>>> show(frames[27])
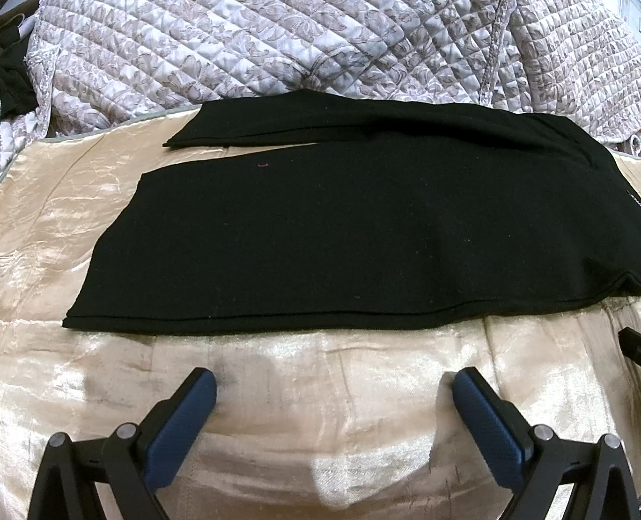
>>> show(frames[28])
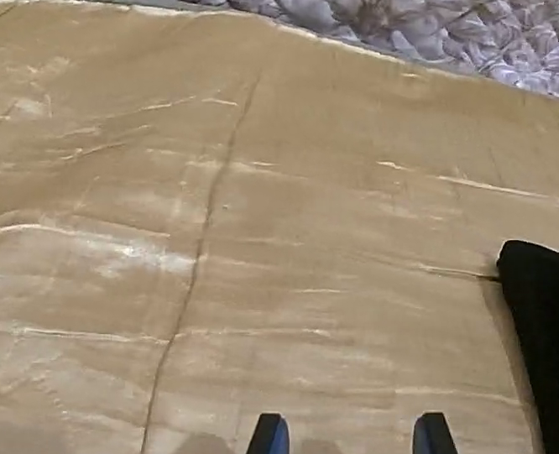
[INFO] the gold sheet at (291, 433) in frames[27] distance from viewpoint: 9cm
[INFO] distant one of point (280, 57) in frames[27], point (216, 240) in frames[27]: point (280, 57) in frames[27]
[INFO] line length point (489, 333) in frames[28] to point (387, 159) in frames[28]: 12cm
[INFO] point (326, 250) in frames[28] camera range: 21cm
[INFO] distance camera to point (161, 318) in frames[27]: 12cm
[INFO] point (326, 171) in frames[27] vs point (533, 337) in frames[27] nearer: point (533, 337) in frames[27]
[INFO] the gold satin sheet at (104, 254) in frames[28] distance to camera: 20cm
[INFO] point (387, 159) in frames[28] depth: 28cm
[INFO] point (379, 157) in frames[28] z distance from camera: 28cm
